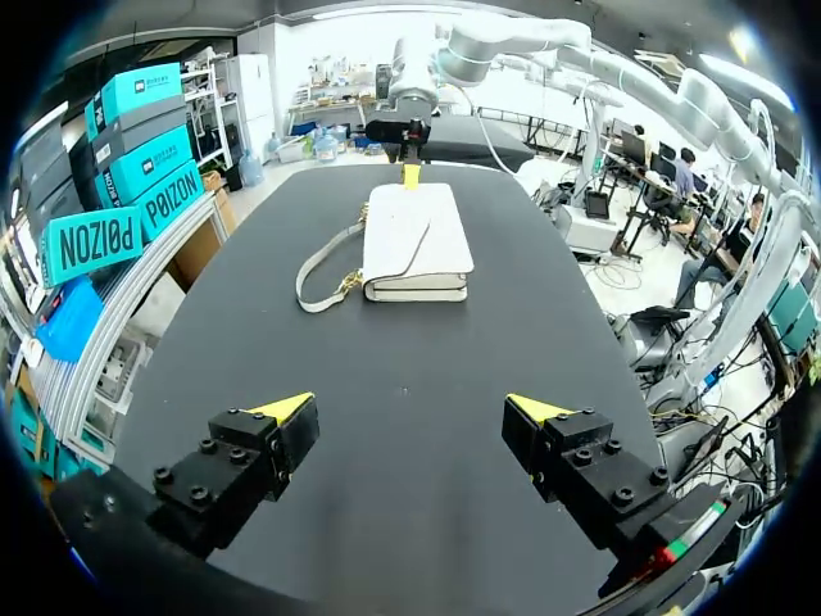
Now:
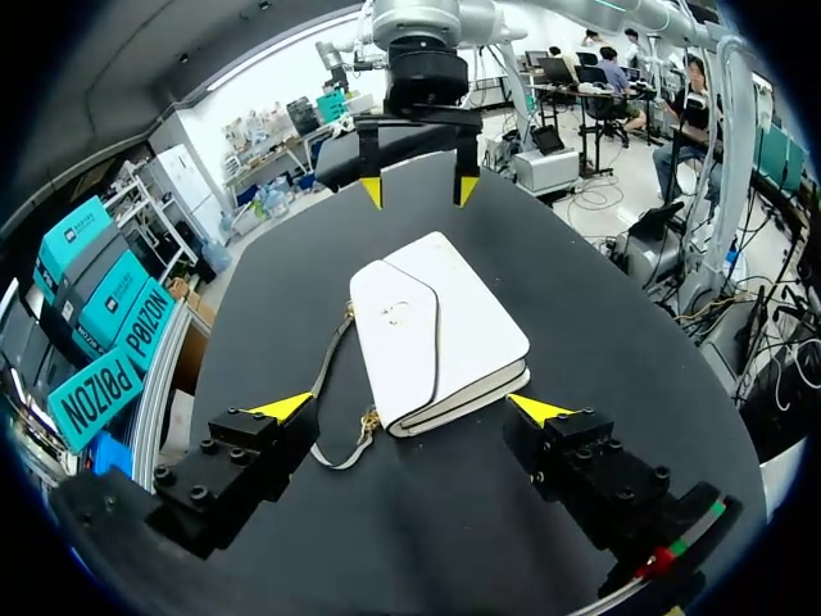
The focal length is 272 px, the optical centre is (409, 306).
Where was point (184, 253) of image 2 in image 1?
[222, 154]
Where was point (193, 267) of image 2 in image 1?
[224, 171]
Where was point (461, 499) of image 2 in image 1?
[423, 447]
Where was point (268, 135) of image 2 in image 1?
[348, 83]
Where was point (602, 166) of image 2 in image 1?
[634, 251]
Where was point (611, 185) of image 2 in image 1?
[634, 271]
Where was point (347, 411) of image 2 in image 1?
[350, 340]
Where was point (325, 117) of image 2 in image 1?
hidden
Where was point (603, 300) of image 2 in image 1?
[588, 345]
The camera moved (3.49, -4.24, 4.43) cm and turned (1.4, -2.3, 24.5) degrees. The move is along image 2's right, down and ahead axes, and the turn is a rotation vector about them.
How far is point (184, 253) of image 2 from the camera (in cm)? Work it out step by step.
Match in image 1: (222, 154)
Lens distortion: too large to triangulate
Depth by eye ≈ 266.9 cm
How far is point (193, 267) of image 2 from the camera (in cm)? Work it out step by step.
Match in image 1: (224, 171)
Lens distortion: too large to triangulate
Depth by eye ≈ 277.1 cm
